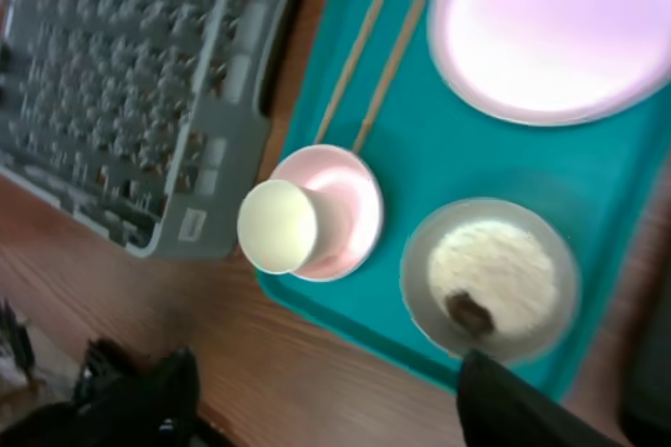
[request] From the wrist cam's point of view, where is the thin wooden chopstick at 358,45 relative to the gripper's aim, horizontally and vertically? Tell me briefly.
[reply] About 29 millimeters right and 65 millimeters up.
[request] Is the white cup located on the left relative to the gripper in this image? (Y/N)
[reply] Y
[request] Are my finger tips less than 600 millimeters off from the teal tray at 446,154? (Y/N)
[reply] Y
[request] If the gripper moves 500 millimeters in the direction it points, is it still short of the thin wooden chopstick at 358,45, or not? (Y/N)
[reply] N
